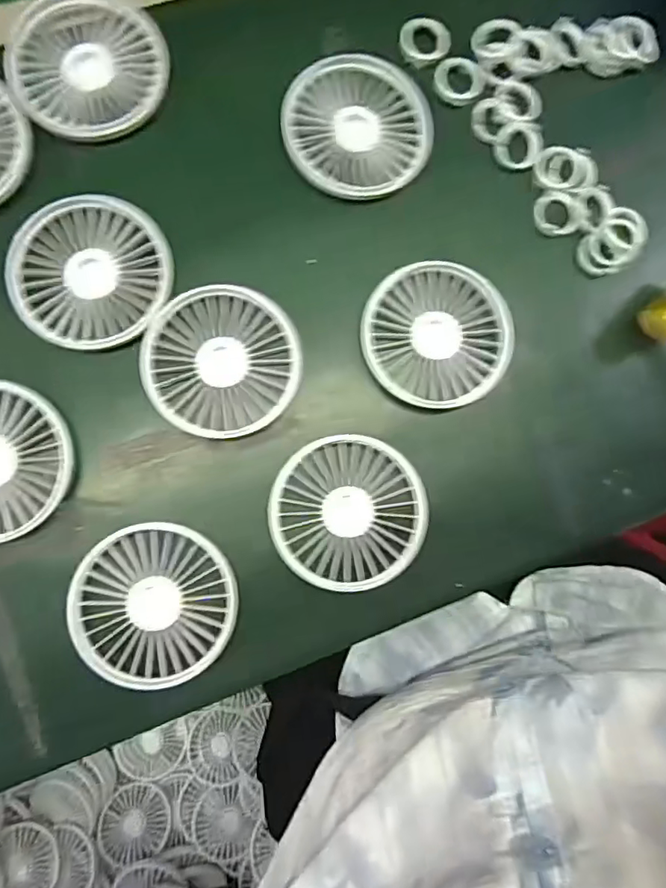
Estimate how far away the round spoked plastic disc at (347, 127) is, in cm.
34.4
